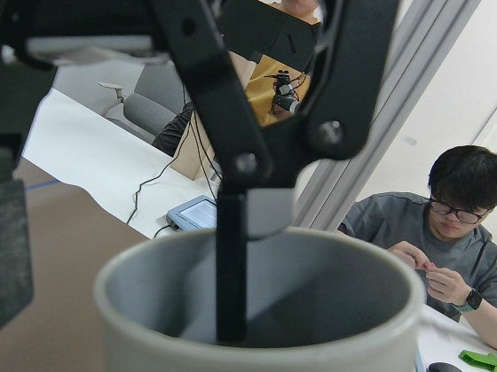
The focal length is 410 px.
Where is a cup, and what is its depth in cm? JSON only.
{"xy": [334, 303], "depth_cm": 13.4}
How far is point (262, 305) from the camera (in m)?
0.145
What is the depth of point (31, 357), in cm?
38.7
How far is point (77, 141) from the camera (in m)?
1.164
